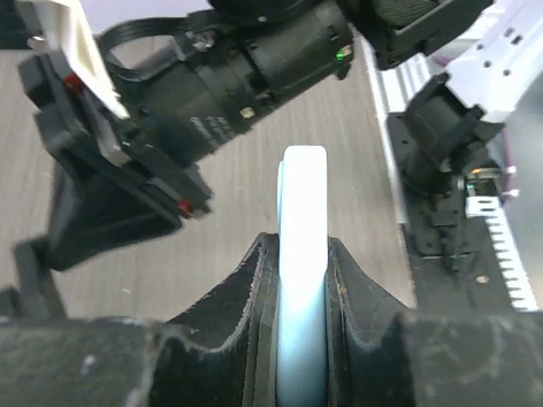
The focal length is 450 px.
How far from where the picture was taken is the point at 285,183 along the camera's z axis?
0.395 ft

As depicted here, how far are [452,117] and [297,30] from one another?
0.248 meters

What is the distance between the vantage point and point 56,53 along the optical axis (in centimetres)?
18.0

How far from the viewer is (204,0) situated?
63.3cm

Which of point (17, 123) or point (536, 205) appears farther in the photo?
point (17, 123)

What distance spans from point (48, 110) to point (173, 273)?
301mm

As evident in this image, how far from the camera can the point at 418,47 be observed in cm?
21.6

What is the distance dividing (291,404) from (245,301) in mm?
28

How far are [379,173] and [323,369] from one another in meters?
0.457

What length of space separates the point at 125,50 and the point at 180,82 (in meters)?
0.457

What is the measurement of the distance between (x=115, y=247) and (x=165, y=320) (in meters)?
0.195

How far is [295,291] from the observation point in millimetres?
107

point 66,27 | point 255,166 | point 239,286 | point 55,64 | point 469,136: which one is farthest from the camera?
point 255,166

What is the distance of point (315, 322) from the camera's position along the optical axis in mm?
104

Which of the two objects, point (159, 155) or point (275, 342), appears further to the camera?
point (159, 155)

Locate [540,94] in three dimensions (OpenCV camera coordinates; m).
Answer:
(0.383, -0.155, 0.606)

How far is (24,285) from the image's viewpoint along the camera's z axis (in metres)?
0.237

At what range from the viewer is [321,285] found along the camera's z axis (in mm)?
107

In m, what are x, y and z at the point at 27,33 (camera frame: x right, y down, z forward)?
(-0.080, -0.056, 0.152)

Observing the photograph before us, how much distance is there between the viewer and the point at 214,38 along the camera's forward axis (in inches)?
8.07

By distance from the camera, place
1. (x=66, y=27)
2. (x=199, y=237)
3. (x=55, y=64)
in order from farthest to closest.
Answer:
(x=199, y=237) → (x=55, y=64) → (x=66, y=27)

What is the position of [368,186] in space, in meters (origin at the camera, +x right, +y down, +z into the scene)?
(0.115, -0.020, 0.526)
